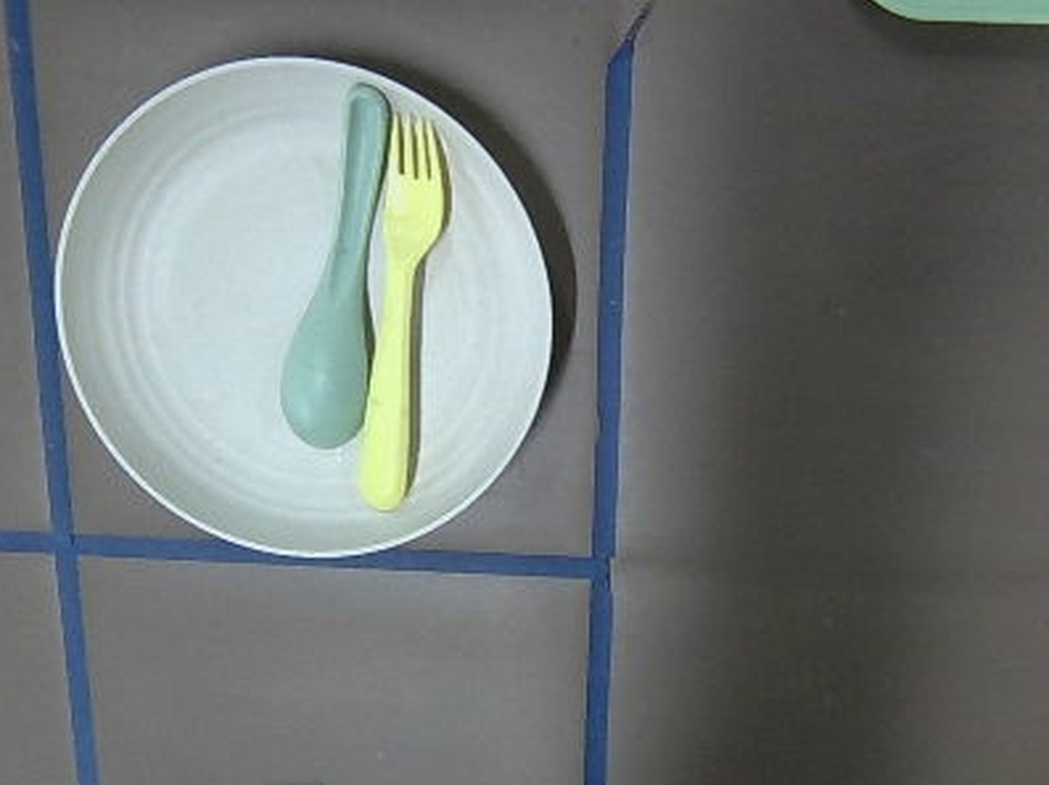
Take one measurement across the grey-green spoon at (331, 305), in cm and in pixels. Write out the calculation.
True size ~ 14.7 cm
Opposite edges: (318, 444), (353, 89)
Apparent size = sqrt((353 - 318)**2 + (444 - 89)**2) = 357 px
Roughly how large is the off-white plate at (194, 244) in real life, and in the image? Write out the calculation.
True size ~ 20.3 cm
Opposite edges: (303, 59), (303, 553)
Apparent size = 553 - 59 = 494 px
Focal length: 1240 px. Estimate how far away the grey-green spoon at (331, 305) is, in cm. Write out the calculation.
Distance = focal length * true size / apparent size = 1240 * 14.7 / 357 = 51.1 cm
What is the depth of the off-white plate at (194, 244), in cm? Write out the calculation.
Distance = focal length * true size / apparent size = 1240 * 20.3 / 494 = 51.0 cm
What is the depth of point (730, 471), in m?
0.519
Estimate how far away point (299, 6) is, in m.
0.482
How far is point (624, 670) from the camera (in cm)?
54.7
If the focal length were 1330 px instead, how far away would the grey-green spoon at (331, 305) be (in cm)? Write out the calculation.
Distance = focal length * true size / apparent size = 1330 * 14.7 / 357 = 54.8 cm
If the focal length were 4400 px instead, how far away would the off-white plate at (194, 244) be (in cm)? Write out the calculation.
Distance = focal length * true size / apparent size = 4400 * 20.3 / 494 = 180.8 cm
